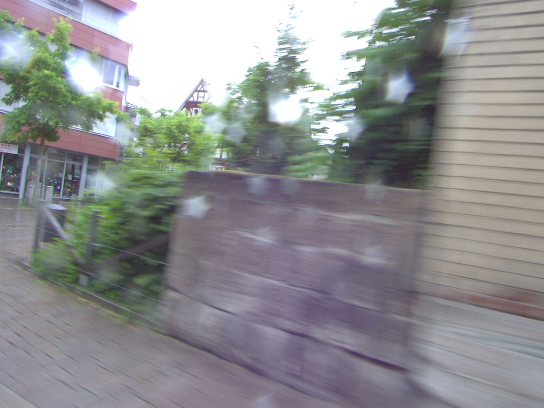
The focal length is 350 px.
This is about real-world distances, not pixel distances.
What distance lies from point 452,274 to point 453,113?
1.02 m

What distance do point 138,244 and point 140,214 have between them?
43.9 inches

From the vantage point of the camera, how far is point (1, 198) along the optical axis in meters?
19.8

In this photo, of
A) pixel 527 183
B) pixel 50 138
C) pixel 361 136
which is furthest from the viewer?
pixel 50 138

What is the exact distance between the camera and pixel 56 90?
13.8 meters

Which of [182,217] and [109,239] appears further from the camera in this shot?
[109,239]

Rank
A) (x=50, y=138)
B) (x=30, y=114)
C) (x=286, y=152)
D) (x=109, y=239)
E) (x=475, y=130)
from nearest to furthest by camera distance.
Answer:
(x=475, y=130) < (x=109, y=239) < (x=286, y=152) < (x=30, y=114) < (x=50, y=138)

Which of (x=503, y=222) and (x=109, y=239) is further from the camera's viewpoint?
(x=109, y=239)

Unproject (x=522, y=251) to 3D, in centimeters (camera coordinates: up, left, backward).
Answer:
(-28, -152, -212)

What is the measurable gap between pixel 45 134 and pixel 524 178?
1791cm

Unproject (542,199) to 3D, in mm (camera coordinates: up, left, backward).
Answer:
(27, -1609, -2083)

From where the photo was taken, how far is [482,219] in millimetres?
2211

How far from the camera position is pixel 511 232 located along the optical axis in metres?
2.14

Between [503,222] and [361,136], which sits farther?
[361,136]

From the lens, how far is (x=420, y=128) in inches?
114

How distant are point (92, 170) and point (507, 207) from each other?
30.0 m

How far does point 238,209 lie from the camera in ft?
10.6

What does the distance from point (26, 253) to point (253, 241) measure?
6006 mm

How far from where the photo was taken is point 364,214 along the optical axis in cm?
262

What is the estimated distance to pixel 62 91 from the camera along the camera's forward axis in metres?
13.9

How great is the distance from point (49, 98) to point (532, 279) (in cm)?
1637

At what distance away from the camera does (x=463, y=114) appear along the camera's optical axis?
231 cm

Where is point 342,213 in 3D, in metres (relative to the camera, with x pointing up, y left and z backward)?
(-0.07, -0.54, -2.70)
